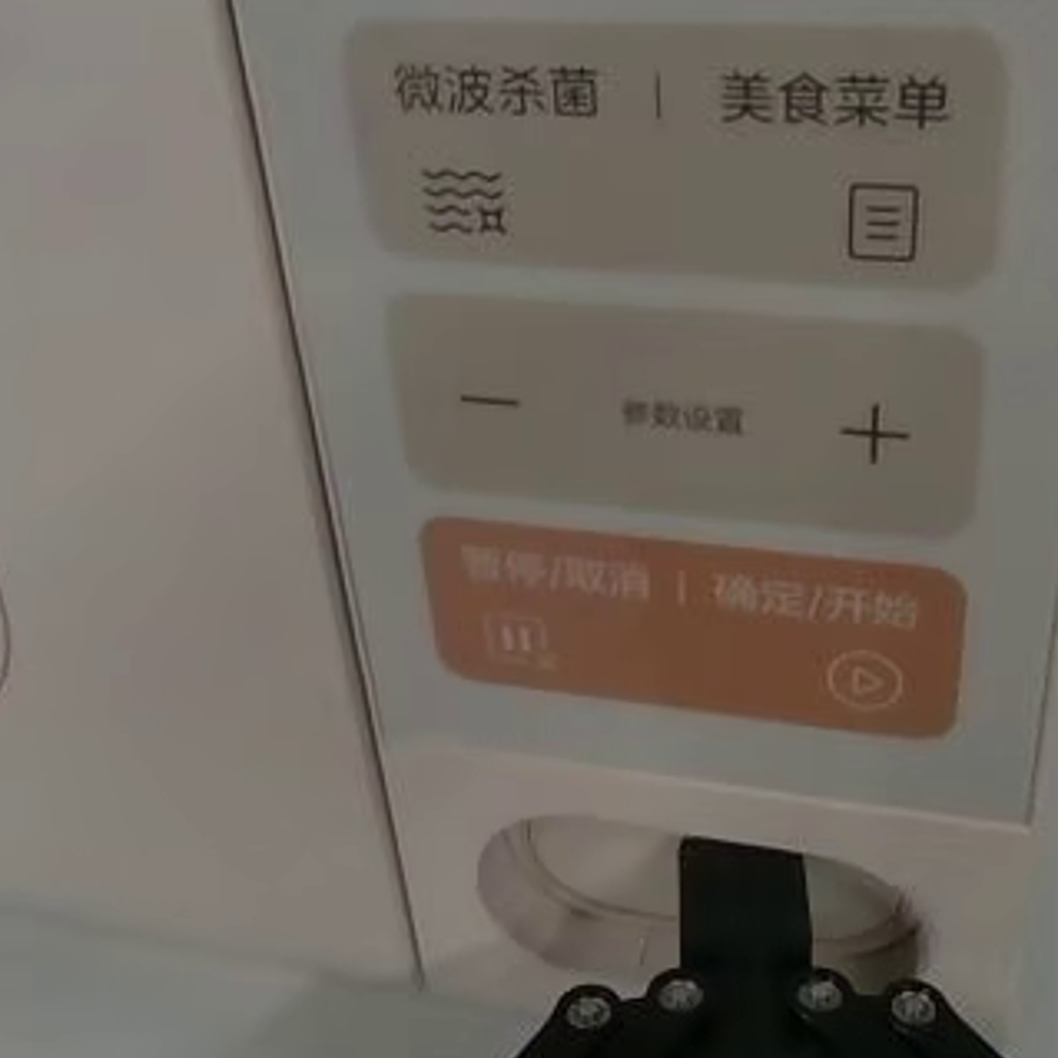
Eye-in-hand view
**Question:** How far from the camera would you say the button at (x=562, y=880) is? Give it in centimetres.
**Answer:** Estimated at 16.7 cm.

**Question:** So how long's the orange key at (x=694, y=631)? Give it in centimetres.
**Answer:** About 5.8 cm.

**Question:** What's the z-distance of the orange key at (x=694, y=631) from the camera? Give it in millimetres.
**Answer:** Approximately 140 mm.

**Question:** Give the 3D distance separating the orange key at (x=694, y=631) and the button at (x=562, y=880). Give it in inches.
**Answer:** I get 1.9 in.

